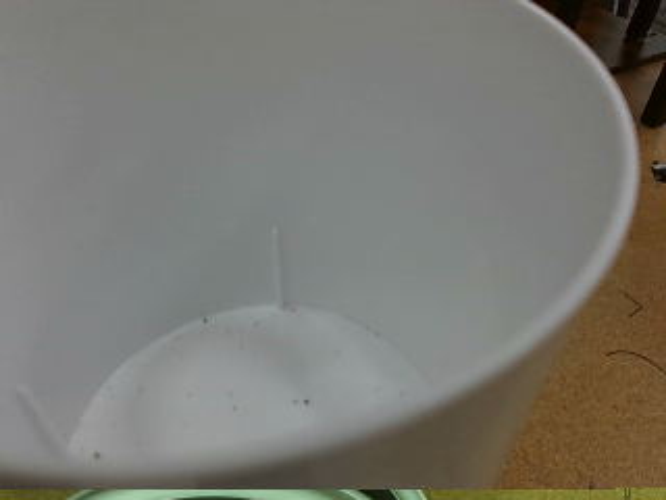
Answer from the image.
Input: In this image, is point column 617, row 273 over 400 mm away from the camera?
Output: Yes.
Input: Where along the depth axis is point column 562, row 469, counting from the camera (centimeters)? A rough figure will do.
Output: 38 cm.
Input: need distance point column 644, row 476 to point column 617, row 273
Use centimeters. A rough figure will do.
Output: 18 cm.
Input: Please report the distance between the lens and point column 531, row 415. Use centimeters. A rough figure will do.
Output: 40 cm.
